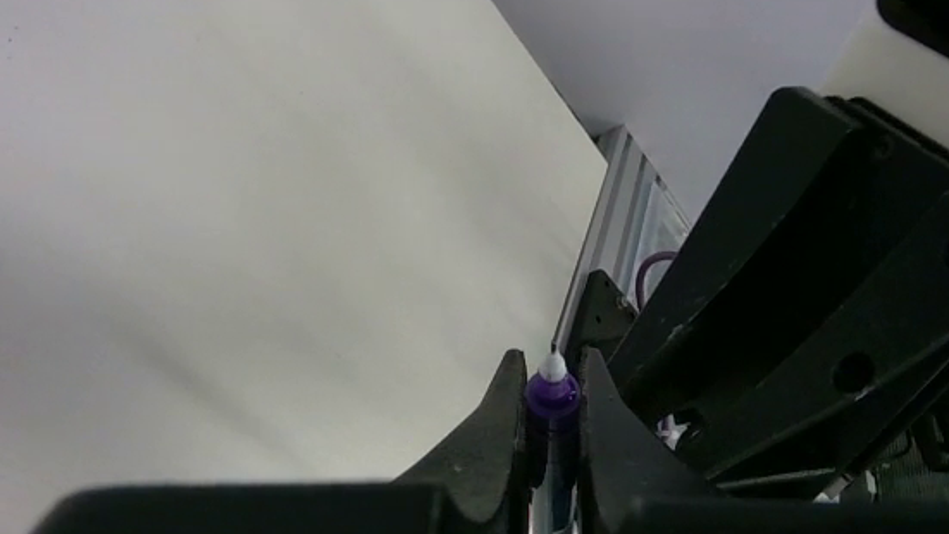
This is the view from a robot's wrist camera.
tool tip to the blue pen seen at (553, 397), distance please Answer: 2.1 cm
